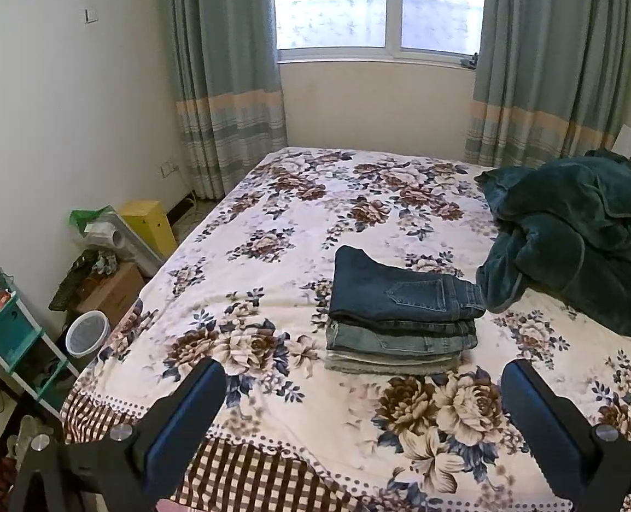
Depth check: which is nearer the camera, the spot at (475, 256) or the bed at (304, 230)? the spot at (475, 256)
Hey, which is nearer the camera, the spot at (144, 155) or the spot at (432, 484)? the spot at (432, 484)
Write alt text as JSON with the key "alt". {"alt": "Two dark gripper fingers reach over a bed with a floral cover, where a stack of folded jeans sits near a crumpled dark teal blanket."}
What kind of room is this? A bedroom
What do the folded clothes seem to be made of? Denim
